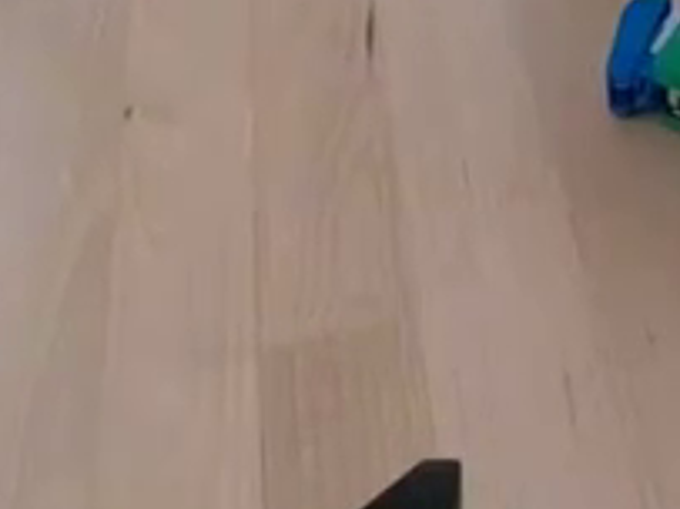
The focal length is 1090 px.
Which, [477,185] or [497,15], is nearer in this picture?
[477,185]

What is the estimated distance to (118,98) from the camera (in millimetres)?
400

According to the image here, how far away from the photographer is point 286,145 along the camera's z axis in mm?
360

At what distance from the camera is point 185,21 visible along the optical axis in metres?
0.417

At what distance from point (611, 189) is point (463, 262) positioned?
0.158 ft

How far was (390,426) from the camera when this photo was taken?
282mm

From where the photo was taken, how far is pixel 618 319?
281 millimetres

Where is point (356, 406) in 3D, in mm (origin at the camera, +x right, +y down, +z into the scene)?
(5, 41, 290)

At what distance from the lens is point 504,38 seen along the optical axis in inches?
14.27

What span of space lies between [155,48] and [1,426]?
15.5cm

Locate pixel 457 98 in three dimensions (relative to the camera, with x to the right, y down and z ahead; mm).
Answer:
(39, -50, 351)

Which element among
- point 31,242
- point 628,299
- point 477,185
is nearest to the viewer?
point 628,299

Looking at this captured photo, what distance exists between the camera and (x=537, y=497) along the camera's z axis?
25.6cm

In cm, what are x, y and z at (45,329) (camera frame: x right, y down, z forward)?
(-8.7, 2.3, 34.2)

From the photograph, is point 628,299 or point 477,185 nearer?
point 628,299

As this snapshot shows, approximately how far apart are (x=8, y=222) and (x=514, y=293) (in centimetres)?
17.5

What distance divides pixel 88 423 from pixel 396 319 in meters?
0.091

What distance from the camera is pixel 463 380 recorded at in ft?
0.933

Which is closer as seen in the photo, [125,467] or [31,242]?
[125,467]

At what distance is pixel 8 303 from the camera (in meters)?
0.352

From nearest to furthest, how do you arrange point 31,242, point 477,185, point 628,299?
point 628,299, point 477,185, point 31,242

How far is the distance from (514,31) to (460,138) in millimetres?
49
